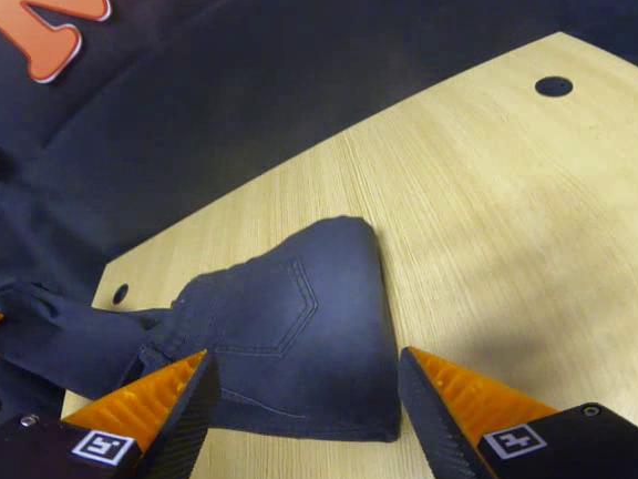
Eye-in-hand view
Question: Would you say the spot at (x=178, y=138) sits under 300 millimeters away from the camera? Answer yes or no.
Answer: no

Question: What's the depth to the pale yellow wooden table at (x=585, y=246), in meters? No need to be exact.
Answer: about 0.25 meters

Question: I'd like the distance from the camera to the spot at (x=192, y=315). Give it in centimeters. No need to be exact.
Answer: about 40 centimeters

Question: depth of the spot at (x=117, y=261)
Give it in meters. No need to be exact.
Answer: about 0.72 meters

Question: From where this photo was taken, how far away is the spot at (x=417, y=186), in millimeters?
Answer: about 398 millimeters

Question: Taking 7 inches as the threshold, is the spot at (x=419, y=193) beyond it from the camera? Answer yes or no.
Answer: yes

